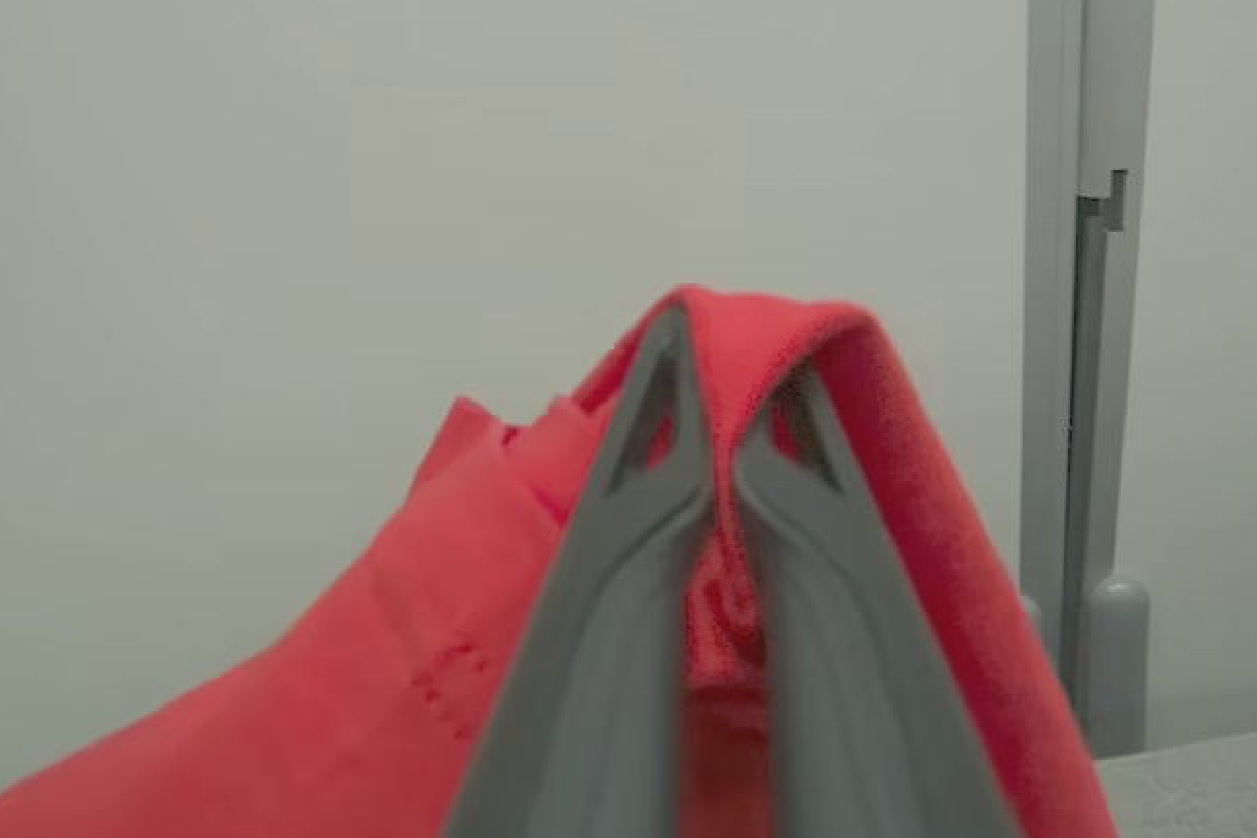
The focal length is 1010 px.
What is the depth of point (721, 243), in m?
0.536
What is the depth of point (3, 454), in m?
0.527
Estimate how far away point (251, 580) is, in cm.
56.5
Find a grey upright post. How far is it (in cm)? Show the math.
Location: (1087, 77)
Edge pixels: (1028, 157), (1143, 159)
Apparent size = sqrt((1143 - 1028)**2 + (159 - 157)**2) = 115 px
Real size ~ 6.6 cm
Distance from the camera = focal length * real size / apparent size = 1010 * 6.6 / 115 = 58.0 cm
